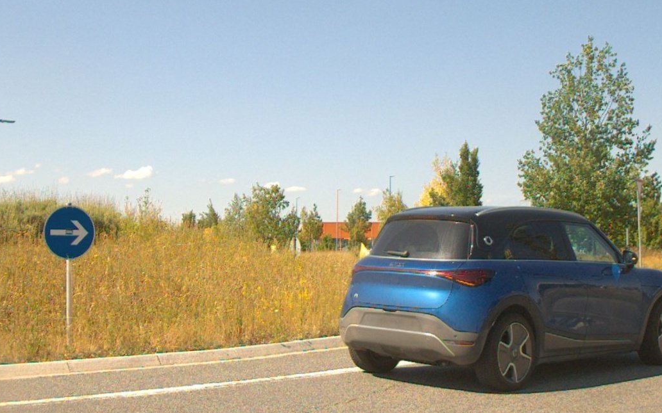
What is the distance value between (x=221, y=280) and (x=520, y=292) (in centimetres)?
735

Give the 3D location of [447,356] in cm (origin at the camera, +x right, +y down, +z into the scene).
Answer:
(99, 123, 887)

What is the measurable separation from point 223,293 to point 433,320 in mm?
6443

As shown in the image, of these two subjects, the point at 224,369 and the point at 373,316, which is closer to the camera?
the point at 373,316

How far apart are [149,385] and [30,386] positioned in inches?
42.7

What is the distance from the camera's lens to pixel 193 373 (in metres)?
10.2

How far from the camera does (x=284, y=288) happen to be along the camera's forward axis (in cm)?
1619

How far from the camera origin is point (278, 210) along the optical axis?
76.2 m

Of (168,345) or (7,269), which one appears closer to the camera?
(168,345)

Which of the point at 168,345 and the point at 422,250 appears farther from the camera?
the point at 168,345

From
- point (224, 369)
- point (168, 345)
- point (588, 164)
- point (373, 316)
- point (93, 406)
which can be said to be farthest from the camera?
point (588, 164)

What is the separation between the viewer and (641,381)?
32.0ft

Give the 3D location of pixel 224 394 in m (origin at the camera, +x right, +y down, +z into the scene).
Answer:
(-0.92, 1.55, 8.94)

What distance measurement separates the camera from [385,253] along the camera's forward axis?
948cm

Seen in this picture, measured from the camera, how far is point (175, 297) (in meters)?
14.6

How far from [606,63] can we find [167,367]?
4502 cm

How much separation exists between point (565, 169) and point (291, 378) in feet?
148

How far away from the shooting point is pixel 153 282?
14.7 metres

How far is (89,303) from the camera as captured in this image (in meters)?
13.8

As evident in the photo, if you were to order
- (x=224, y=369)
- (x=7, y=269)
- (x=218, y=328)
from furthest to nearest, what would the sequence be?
1. (x=7, y=269)
2. (x=218, y=328)
3. (x=224, y=369)

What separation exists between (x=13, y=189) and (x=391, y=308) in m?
11.6

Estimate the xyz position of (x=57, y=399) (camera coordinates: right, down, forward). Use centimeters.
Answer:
(-233, 158, 876)

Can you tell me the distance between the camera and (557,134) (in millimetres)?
51888
